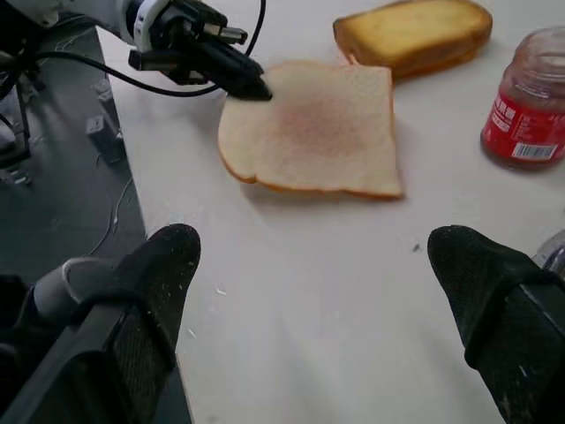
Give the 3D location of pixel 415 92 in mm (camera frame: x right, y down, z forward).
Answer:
(131, -114, 326)

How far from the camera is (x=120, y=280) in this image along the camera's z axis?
69mm

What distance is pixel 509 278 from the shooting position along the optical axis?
6.7cm

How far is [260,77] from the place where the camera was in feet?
1.00

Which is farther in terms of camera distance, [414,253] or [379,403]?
[414,253]

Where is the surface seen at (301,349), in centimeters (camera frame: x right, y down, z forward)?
(1.4, 7.9, 19.9)

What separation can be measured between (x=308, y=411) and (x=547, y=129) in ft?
0.75

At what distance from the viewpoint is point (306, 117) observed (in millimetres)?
290

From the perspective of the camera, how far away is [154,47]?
31.4 centimetres

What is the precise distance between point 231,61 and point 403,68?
16.2 cm

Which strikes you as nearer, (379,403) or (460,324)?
(460,324)

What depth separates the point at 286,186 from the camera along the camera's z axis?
10.32 inches

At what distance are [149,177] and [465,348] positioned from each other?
28.9cm

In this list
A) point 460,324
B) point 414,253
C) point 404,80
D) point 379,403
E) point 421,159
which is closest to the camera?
point 460,324

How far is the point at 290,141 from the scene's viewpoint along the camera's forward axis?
28.2cm

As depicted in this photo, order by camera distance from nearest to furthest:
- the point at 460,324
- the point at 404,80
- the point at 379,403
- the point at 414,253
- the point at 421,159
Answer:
the point at 460,324, the point at 379,403, the point at 414,253, the point at 421,159, the point at 404,80

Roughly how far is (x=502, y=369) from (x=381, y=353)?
0.13m

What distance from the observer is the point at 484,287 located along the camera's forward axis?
0.244 feet

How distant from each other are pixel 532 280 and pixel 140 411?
78 mm

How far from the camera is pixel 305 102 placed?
0.29 m

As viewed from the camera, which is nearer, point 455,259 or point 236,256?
point 455,259

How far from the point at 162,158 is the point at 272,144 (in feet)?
0.36

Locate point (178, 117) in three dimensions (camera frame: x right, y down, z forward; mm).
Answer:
(-101, -98, 357)
